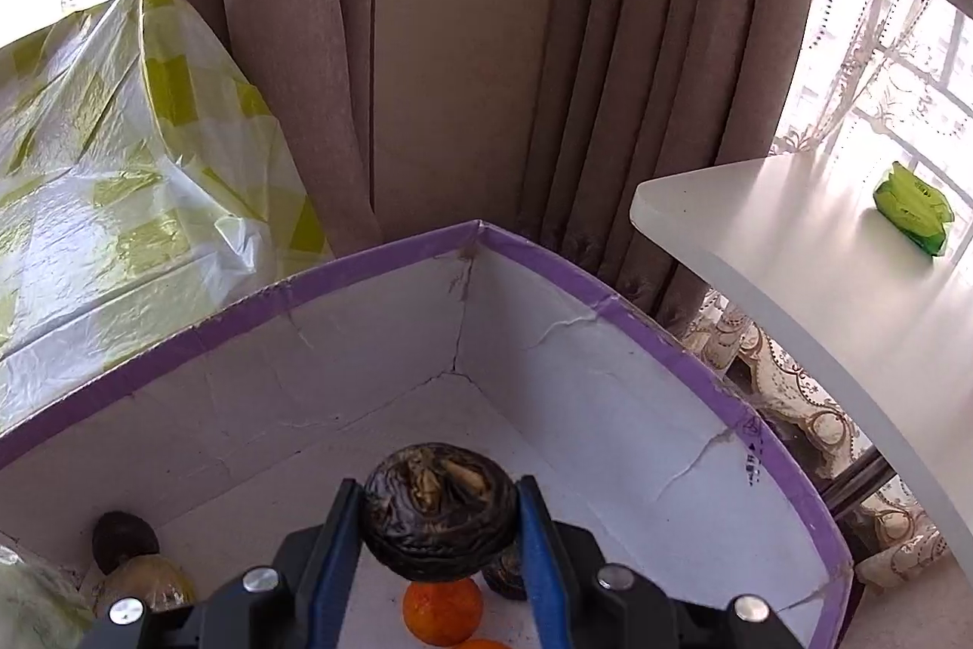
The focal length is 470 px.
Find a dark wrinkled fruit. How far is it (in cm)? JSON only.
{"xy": [439, 511], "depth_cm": 10.5}
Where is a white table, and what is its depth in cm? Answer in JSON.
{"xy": [783, 243], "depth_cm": 24.2}
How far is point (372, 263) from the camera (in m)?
0.20
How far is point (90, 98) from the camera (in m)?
0.26
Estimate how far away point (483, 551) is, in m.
0.10
